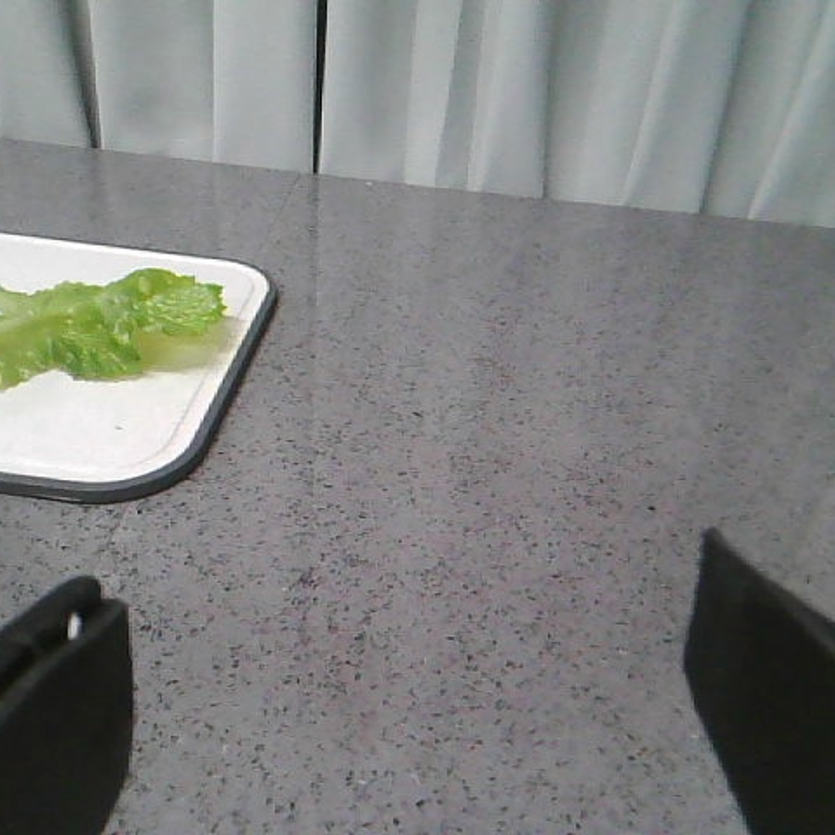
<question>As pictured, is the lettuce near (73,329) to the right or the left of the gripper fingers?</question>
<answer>left</answer>
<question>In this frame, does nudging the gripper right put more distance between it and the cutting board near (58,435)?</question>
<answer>Yep</answer>
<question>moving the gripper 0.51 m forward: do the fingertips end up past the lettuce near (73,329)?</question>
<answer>Yep</answer>
